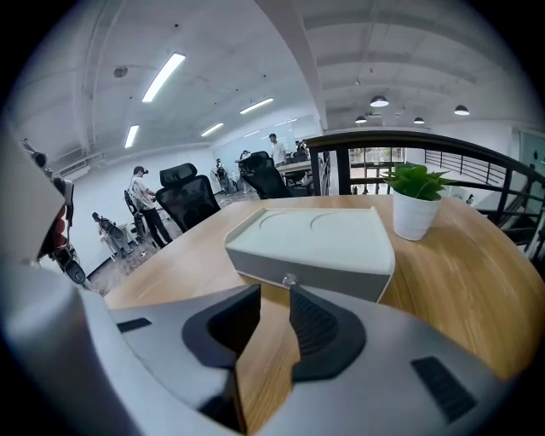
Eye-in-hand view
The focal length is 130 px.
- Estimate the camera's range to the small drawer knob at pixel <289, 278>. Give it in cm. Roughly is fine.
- approx. 17cm
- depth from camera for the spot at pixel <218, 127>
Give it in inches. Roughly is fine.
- approx. 179in
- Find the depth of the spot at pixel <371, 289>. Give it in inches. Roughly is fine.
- approx. 5in
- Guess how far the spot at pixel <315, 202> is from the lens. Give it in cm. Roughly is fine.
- approx. 50cm
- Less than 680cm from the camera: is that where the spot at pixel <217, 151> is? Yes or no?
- yes
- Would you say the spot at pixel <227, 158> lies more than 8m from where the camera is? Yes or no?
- no
